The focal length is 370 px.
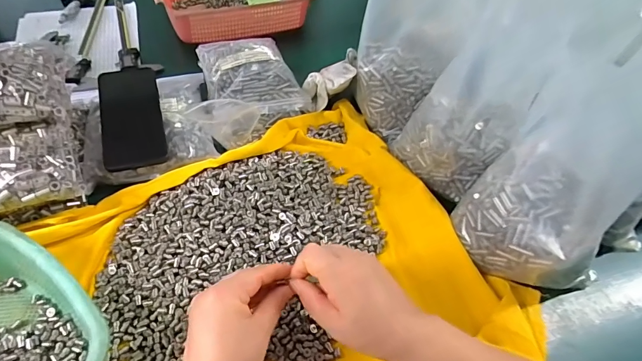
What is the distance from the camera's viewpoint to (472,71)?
442mm

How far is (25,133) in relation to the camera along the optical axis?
14.88 inches

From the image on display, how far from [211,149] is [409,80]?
0.281m

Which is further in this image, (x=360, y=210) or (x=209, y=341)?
(x=360, y=210)

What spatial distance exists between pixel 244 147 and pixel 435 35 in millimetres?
289

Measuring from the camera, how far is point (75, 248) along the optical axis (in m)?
0.392

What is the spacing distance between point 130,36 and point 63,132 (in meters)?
0.373

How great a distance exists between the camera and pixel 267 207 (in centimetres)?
43.8

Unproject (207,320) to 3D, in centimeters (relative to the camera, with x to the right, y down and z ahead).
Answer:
(-8.5, 10.5, 26.8)

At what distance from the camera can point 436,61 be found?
0.519m

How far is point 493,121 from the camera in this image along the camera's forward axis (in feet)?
1.484

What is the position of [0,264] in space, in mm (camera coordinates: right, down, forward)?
(-336, 88, 354)

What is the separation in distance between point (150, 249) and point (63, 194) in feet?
0.351

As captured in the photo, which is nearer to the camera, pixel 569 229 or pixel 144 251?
pixel 569 229

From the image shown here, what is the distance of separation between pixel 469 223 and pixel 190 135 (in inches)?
14.22

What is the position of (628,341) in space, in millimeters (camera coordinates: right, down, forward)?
(301, 160, 400)

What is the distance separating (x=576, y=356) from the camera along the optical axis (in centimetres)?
38.8

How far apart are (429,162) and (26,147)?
44.8cm

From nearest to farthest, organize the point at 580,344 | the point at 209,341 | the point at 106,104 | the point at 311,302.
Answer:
the point at 209,341
the point at 311,302
the point at 580,344
the point at 106,104

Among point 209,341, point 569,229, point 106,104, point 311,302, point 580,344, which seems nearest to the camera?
point 209,341

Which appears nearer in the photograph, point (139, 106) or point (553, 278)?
point (553, 278)

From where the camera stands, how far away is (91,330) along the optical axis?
28.6 cm

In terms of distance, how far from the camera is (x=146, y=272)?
0.381 metres
